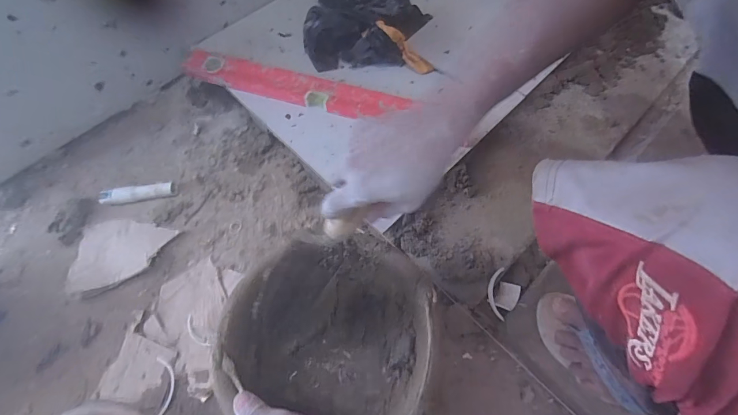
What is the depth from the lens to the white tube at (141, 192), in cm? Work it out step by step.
Edge pixels: (97, 199), (175, 189)
Real size across the view ~ 14.8 cm
Size in pixels = sqrt((175 - 97)**2 + (199 - 189)**2) = 79 px
Focal length ~ 380 px
Distance from the camera = focal length * real size / size in pixels = 380 * 14.8 / 79 = 71.2 cm
